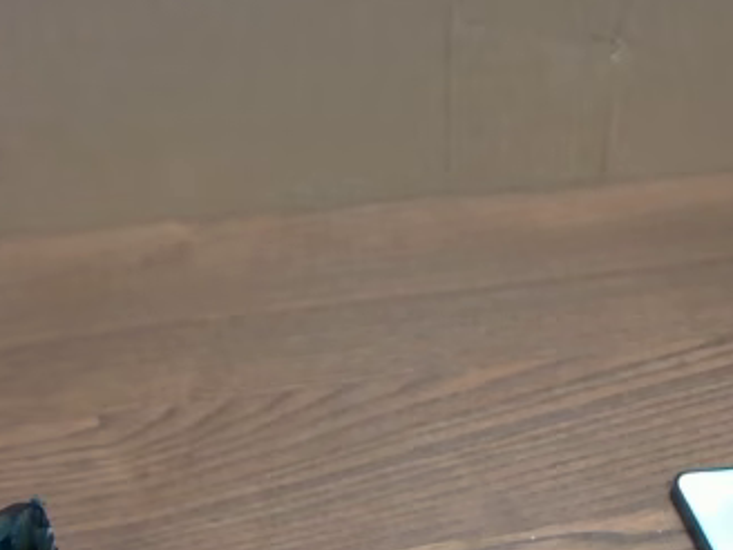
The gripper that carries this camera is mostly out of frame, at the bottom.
[request] Does the phone at (718, 497) lie closer than 25 inches to the tips of the claw? Reply YES or NO.
[reply] YES
